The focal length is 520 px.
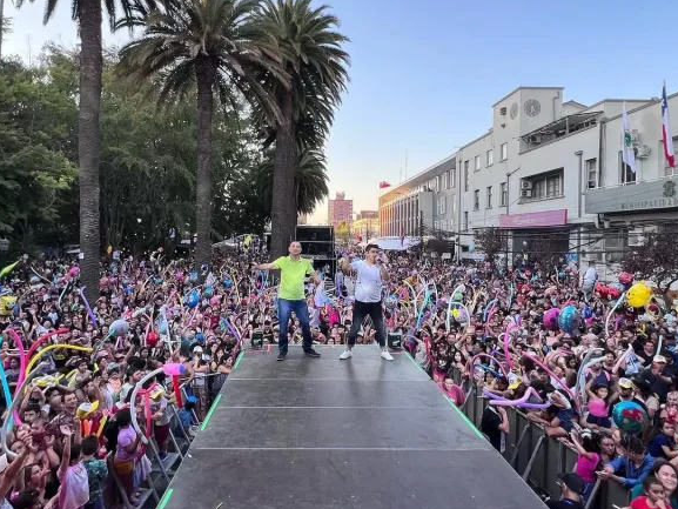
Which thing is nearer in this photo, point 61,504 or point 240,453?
point 240,453

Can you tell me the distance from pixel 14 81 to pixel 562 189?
34655mm

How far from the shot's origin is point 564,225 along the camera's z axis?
31.5 m

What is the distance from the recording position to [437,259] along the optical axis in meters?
45.7

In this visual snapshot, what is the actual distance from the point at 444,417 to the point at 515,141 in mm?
39870

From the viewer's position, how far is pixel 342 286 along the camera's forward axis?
67.7ft

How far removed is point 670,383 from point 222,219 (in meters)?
39.7

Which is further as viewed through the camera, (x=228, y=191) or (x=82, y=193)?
(x=228, y=191)

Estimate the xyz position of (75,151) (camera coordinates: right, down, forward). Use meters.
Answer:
(-17.34, -6.81, 33.07)

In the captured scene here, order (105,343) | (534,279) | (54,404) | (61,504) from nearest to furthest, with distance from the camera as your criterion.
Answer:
(61,504) < (54,404) < (105,343) < (534,279)

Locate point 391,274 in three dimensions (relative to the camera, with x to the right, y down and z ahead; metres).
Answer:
(2.51, 0.95, 24.88)

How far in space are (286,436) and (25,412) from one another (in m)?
3.58

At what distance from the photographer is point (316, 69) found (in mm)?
23982

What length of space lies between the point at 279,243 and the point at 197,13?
10.1 meters

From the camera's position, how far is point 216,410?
16.2 ft

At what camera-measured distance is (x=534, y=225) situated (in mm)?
36002

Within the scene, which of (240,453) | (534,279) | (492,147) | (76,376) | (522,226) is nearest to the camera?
(240,453)

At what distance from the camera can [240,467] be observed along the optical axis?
12.5 ft

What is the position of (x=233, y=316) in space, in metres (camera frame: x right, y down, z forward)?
(-2.73, 1.60, 13.22)

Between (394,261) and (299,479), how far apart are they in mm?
35845

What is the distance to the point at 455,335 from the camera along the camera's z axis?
11.6 meters

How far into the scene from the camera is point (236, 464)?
383 cm

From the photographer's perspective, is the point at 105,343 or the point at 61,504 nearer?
the point at 61,504
